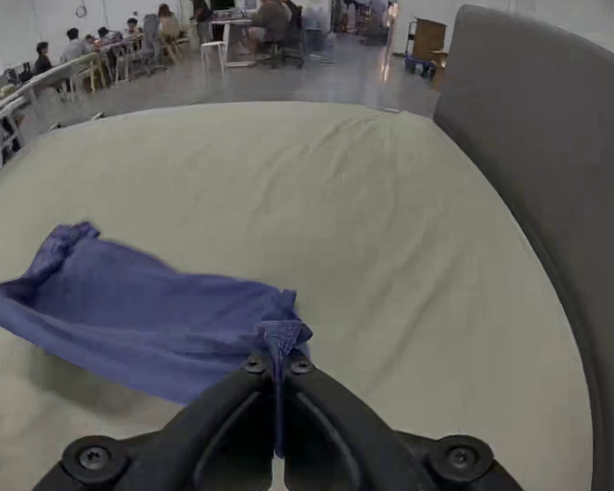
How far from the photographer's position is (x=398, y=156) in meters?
0.663

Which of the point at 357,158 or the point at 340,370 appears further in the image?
the point at 357,158

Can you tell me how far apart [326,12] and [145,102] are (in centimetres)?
471.3

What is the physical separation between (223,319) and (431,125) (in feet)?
3.202

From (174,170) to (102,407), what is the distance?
1.703ft

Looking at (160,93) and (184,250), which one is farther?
(160,93)

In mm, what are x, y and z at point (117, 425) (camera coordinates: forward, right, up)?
(217, -229, -234)

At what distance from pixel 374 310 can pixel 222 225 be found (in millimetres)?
293

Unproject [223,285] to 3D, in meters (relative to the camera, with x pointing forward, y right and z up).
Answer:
(0.355, -0.118, -0.057)

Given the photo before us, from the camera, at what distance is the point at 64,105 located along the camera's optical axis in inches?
106.65

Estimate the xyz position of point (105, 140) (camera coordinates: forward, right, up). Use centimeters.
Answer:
(66.2, -68.2, 36.3)

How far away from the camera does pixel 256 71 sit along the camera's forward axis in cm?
308.9

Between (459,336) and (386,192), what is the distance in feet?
1.094

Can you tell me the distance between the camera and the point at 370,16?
15.344 ft

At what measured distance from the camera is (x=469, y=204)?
0.560 m

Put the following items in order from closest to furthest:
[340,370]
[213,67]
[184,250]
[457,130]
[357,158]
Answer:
[340,370] → [184,250] → [357,158] → [457,130] → [213,67]

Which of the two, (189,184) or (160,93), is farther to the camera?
(160,93)

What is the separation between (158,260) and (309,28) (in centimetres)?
576.5

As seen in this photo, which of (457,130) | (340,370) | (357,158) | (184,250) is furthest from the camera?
(457,130)

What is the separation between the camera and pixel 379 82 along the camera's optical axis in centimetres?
318.0

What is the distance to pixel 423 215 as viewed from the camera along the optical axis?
51.2 centimetres

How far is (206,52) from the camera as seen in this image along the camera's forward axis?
9.387 ft

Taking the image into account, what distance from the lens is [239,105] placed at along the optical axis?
0.844m
